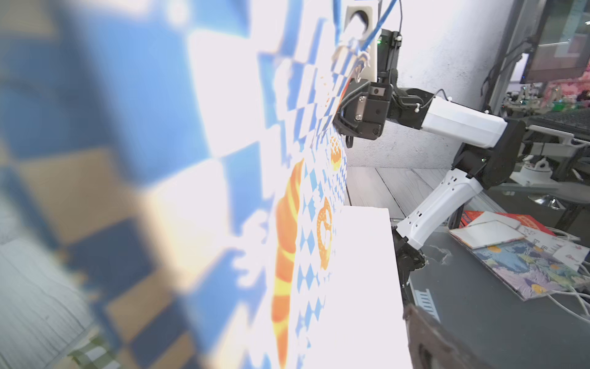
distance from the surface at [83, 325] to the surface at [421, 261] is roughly 33 inches
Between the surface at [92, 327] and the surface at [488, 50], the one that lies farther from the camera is the surface at [488, 50].
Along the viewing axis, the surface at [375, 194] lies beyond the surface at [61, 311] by 15 inches.
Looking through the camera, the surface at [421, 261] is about 22 inches away.
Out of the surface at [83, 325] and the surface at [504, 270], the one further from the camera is the surface at [504, 270].
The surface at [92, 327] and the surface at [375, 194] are 36 inches apart.
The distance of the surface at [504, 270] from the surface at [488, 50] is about 23 inches.
